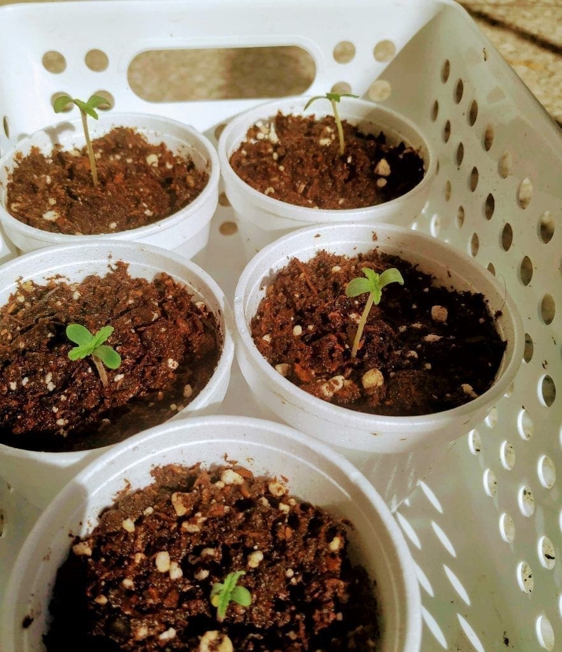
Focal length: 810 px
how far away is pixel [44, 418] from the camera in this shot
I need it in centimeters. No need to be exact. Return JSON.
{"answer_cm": 22}
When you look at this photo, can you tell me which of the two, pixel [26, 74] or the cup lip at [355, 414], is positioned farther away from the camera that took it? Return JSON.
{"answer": "pixel [26, 74]"}
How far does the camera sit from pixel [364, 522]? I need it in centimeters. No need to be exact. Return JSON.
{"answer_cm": 19}
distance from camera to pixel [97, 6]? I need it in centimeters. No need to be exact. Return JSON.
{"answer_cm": 27}
